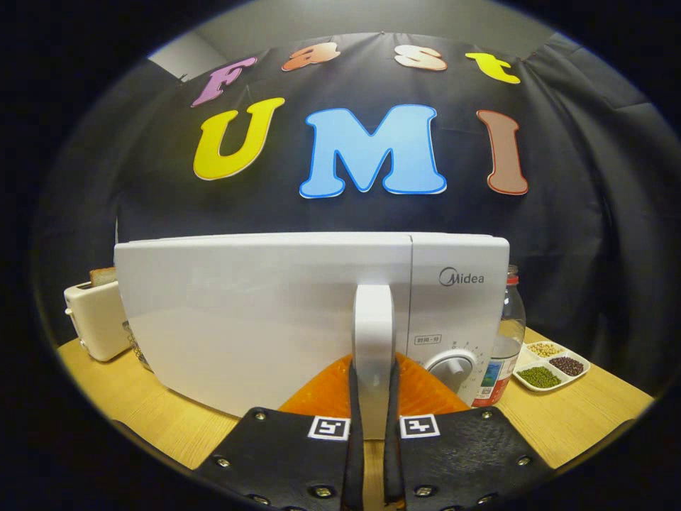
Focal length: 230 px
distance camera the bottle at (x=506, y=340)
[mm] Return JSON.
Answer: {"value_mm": 163}
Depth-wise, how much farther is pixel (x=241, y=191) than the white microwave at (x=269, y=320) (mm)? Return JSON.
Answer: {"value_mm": 400}
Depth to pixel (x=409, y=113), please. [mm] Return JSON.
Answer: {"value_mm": 464}
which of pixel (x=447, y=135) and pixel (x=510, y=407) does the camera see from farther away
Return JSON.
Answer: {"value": "pixel (x=447, y=135)"}
